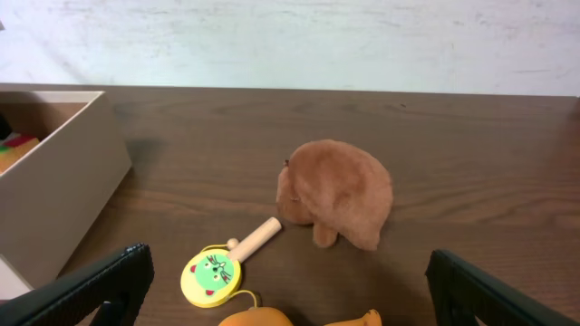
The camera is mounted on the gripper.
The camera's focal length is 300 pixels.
Operator: in this photo, which way does the square white cardboard box near (59, 184) have to slide to end up at the plush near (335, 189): right or left? Return JSON.
Robot: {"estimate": "right"}
Operator: Is advancing the gripper 7 centimetres enough to take its fingertips past the square white cardboard box near (59, 184)? Return JSON.
Robot: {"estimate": false}
